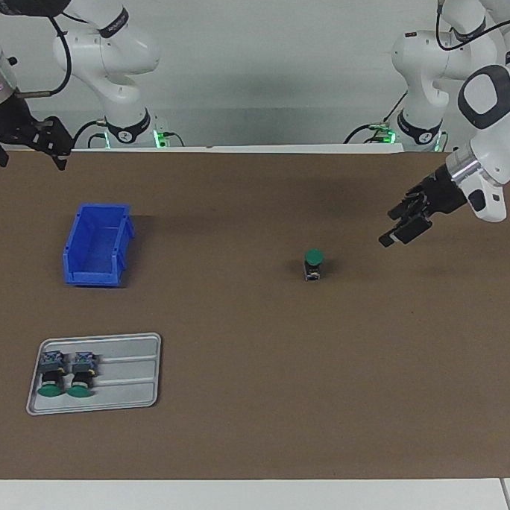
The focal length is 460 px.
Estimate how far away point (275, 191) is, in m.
1.17
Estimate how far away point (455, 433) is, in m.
0.83
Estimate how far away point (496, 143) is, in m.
0.68
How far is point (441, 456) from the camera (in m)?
0.81
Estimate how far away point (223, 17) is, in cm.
156.6
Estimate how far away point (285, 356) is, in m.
0.91
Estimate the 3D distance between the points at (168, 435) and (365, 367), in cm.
39.1
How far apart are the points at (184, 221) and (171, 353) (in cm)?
33.3
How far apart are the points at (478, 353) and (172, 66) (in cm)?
141.5
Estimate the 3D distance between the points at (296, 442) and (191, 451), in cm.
18.5
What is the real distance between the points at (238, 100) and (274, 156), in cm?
71.8
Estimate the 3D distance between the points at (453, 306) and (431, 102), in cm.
55.9
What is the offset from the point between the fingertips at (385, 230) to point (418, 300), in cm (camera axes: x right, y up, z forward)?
10.2, -14.9, 12.6
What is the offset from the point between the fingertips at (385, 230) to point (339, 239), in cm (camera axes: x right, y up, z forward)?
-5.5, -1.7, 21.9
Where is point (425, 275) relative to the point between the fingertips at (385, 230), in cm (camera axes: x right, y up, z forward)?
12.8, -9.7, 16.1
